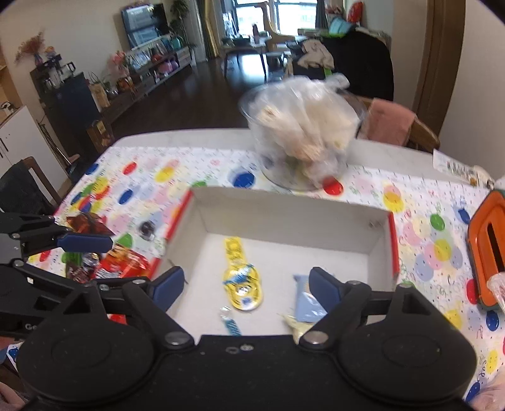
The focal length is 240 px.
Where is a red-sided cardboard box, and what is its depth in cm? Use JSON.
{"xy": [383, 240], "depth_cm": 27.3}
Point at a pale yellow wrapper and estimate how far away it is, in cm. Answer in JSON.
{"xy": [296, 323], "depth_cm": 26.0}
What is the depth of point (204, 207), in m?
0.355
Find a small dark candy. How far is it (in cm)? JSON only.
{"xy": [146, 228], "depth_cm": 42.2}
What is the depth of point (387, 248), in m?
0.255
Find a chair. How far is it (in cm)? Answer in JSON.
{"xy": [424, 135], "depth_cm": 54.4}
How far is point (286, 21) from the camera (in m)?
3.359
